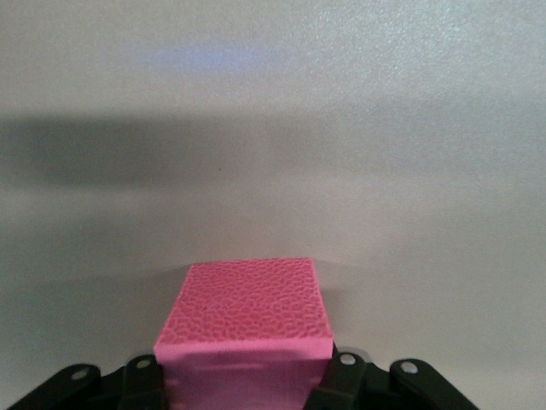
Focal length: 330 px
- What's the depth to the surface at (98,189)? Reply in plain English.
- That's 149 millimetres.
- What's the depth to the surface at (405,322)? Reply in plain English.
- That's 177 millimetres.
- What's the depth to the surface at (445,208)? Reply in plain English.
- That's 155 millimetres.
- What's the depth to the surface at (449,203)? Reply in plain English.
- That's 154 millimetres.
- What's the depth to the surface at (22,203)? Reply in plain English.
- That's 150 millimetres.
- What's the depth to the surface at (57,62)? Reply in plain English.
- That's 131 millimetres.
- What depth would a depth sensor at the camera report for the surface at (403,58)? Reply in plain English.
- That's 133 millimetres.
